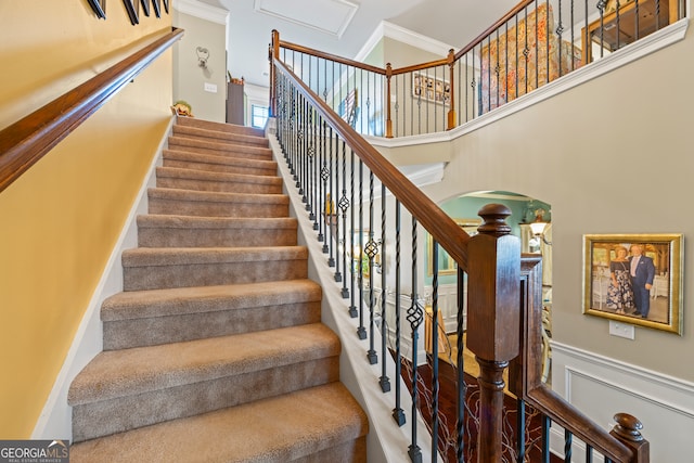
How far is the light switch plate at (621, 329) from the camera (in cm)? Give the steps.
Opposite edges: (608, 327), (634, 333)
Physical size ≈ 18.0 cm
Apparent size = √((634 - 608)² + (333 - 327)²) = 27 px
Focal length ≈ 290 px
Depth = focal length · physical size / apparent size = 290 · 18.0 / 27 = 193.3 cm
